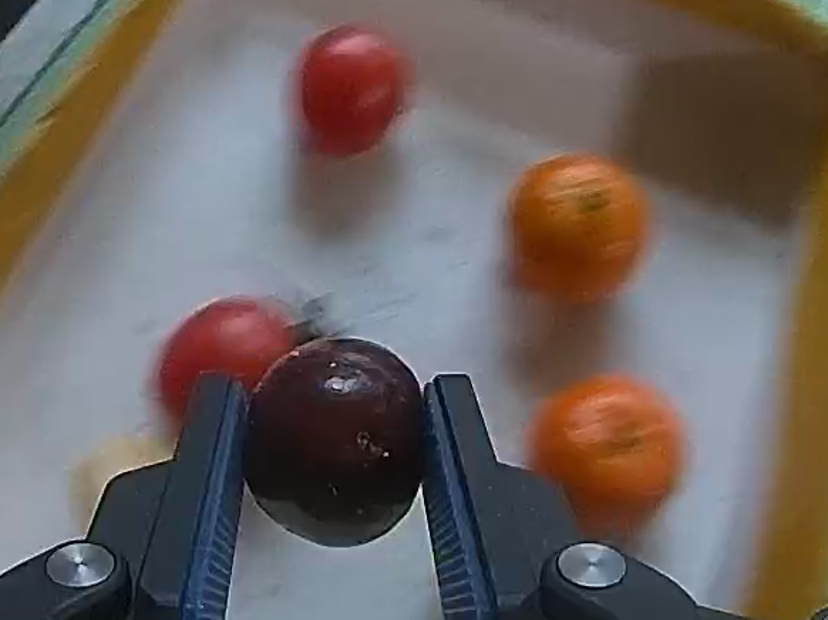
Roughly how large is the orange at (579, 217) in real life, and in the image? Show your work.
True size ≈ 3.5 cm
Edges: (579, 154), (579, 302)
Apparent size = 302 - 154 = 148 px
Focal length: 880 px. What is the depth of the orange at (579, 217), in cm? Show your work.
Distance from the camera = focal length * true size / apparent size = 880 * 3.5 / 148 = 20.8 cm
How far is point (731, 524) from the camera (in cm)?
18.7
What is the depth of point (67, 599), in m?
0.07
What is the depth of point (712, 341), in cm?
21.1
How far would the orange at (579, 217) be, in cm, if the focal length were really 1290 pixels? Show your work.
Distance from the camera = focal length * true size / apparent size = 1290 * 3.5 / 148 = 30.5 cm
